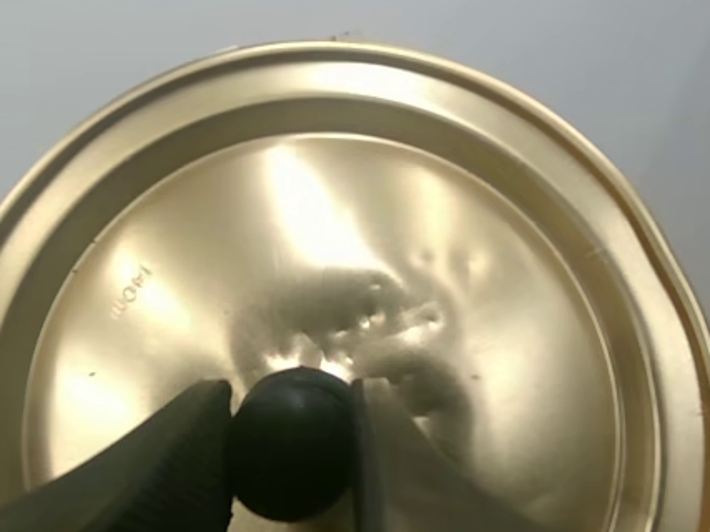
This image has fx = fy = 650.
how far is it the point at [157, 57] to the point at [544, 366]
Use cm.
It's about 38.4 centimeters.
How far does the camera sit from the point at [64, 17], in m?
0.420 meters from the camera.
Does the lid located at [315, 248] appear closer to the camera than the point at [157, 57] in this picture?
Yes.
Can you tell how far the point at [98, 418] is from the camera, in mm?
Roughly 147 millimeters.
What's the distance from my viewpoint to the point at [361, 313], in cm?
Its depth is about 14.5 centimeters.
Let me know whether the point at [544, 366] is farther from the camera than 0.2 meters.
No.
